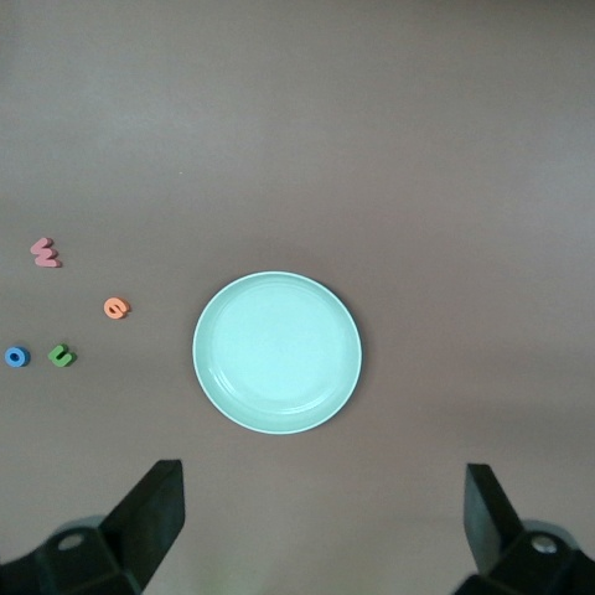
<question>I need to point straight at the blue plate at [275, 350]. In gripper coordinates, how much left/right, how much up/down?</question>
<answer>88mm left, 50mm down</answer>
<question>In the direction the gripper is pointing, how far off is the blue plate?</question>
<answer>418mm</answer>
